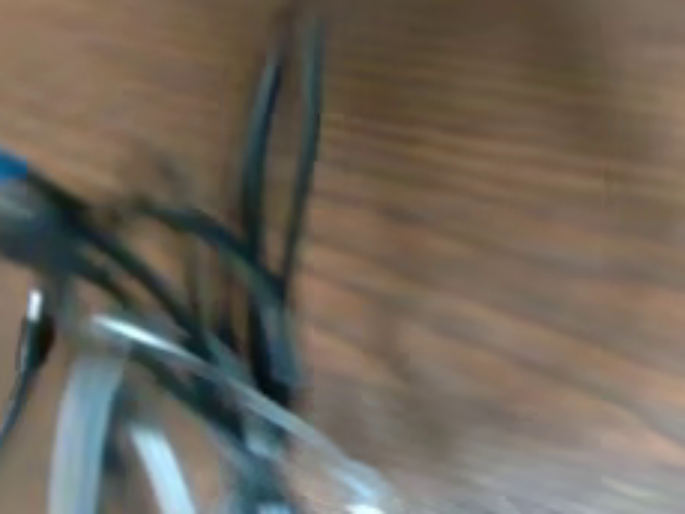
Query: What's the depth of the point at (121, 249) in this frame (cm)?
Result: Roughly 40.1 cm from the viewpoint.
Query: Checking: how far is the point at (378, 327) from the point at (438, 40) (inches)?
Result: They're about 4.1 in apart.
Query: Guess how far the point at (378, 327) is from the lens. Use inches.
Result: Approximately 13.5 in.
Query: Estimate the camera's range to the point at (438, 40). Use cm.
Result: Around 34.9 cm.
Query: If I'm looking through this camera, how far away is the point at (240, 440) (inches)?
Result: 14.3 in from the camera.
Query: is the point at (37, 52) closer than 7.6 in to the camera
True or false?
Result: False
